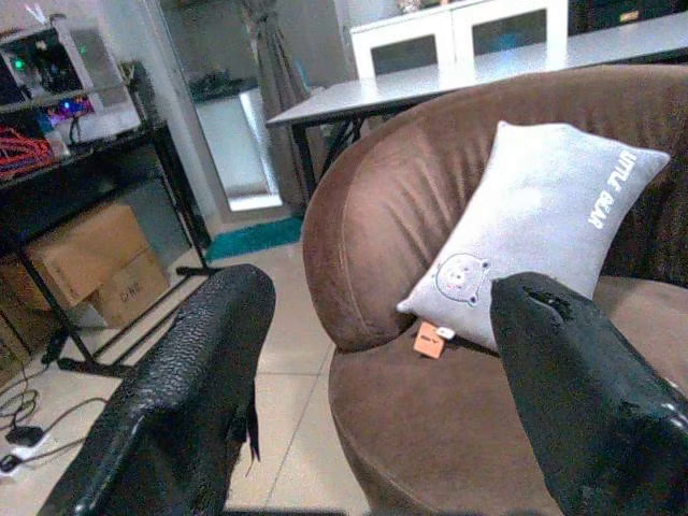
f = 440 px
nearer to lens (the spot at (456,233) / the spot at (337,168))	the spot at (456,233)
the spot at (667,140) depth estimate	750 millimeters
the spot at (434,335) depth from viewpoint	717 millimeters
the spot at (593,161) / the spot at (456,233) distance	240 millimeters
